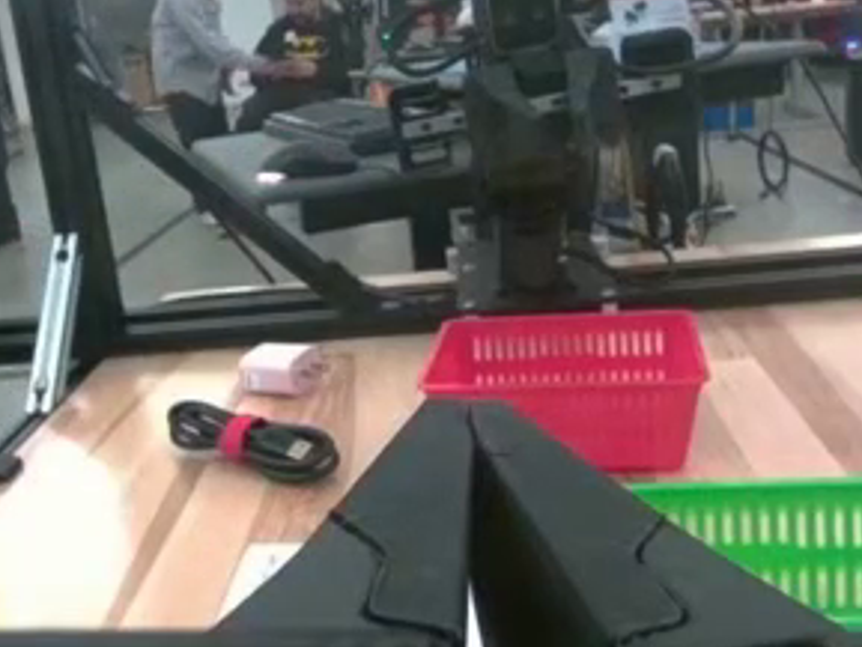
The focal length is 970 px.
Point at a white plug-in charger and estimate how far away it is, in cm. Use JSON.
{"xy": [281, 368], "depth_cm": 68.1}
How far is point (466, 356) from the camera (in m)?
0.62
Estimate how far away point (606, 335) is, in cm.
60.7
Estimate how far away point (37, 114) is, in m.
0.75
